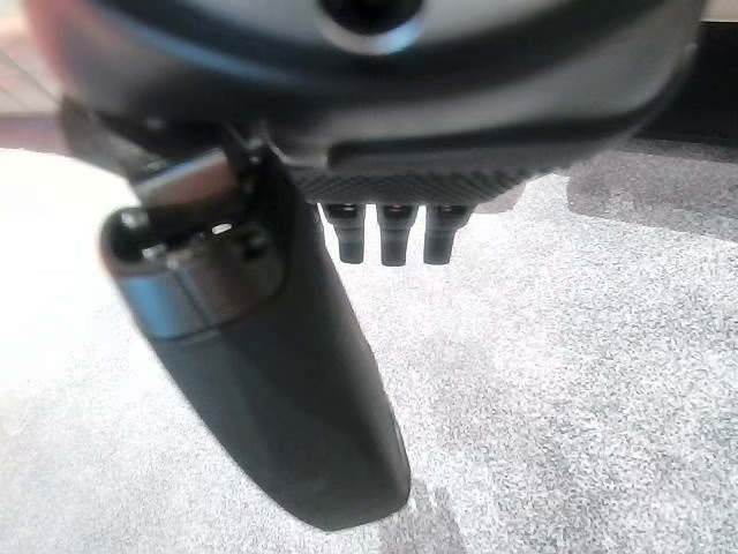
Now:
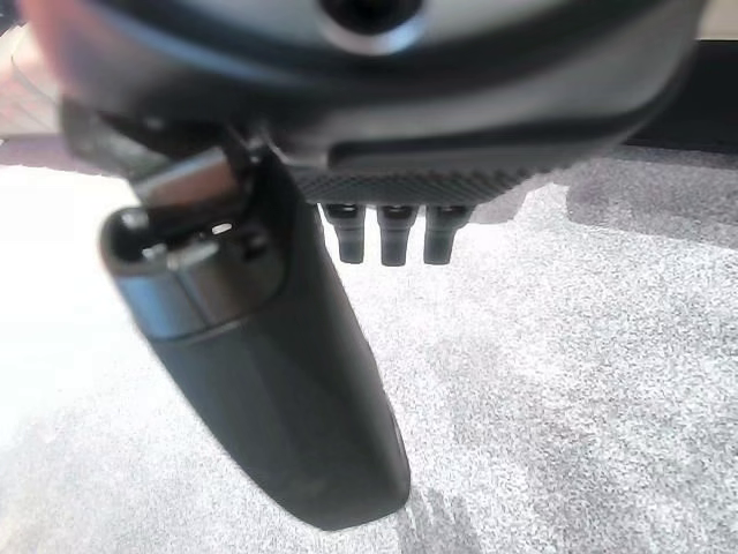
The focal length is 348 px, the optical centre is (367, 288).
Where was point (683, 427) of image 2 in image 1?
[687, 422]
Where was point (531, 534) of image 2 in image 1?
[528, 534]
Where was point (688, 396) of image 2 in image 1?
[692, 390]
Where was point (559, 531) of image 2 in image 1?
[559, 530]
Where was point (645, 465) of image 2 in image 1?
[648, 462]
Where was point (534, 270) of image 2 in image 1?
[534, 261]
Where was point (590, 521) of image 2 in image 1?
[592, 519]
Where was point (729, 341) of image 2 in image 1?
[732, 334]
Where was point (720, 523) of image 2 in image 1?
[725, 521]
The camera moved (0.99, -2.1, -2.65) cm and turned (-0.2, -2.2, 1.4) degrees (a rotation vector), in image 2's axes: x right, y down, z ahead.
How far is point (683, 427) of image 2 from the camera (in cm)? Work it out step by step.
In image 1: (687, 422)
Lens distortion: small
Corrected for the turn = (687, 422) rotated by (0.2, 2.2, -1.4) degrees = (715, 417)
Shift in x = 715 - 683 = 32 px
Pixels from centre = 715 - 367 = 348 px
Depth = (focal length * move right - pixels from centre * move ahead) / shift = (348 * 0.99 - 348 * (-2.65)) / 32 = (344.52 - (-922.2)) / 32 = 1266.72 / 32 = 39.6 cm
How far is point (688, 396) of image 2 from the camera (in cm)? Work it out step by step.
In image 1: (692, 390)
Lens distortion: small
Corrected for the turn = (692, 390) rotated by (0.2, 2.2, -1.4) degrees = (720, 384)
Shift in x = 720 - 688 = 32 px
Pixels from centre = 720 - 367 = 353 px
Depth = (focal length * move right - pixels from centre * move ahead) / shift = (348 * 0.99 - 353 * (-2.65)) / 32 = (344.52 - (-935.45)) / 32 = 1279.97 / 32 = 40.0 cm
